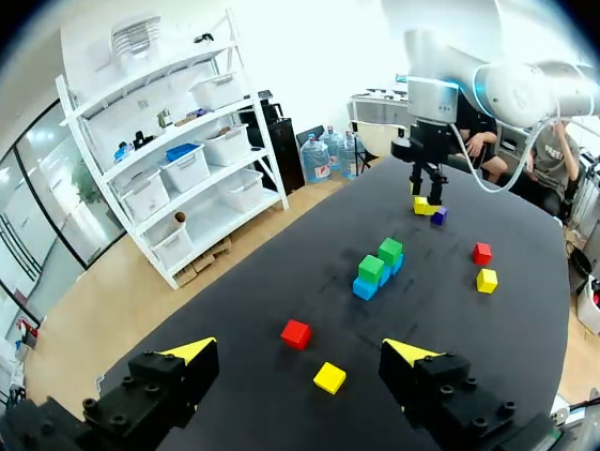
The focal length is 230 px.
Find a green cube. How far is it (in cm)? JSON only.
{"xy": [371, 266], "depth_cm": 32.4}
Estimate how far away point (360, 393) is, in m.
0.253
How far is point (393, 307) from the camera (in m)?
0.331
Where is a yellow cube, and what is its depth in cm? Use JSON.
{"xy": [328, 378], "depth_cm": 25.1}
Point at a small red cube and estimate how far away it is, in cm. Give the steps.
Pixel: (295, 334)
Edge pixels: (283, 329), (308, 339)
Size in pixels = √((308 − 283)² + (339 − 329)²) = 27 px
Physical size ≈ 3.8 cm
Distance = focal length × physical size / size in pixels = 230 × 3.8 / 27 = 32.4 cm
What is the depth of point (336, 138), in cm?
186.2
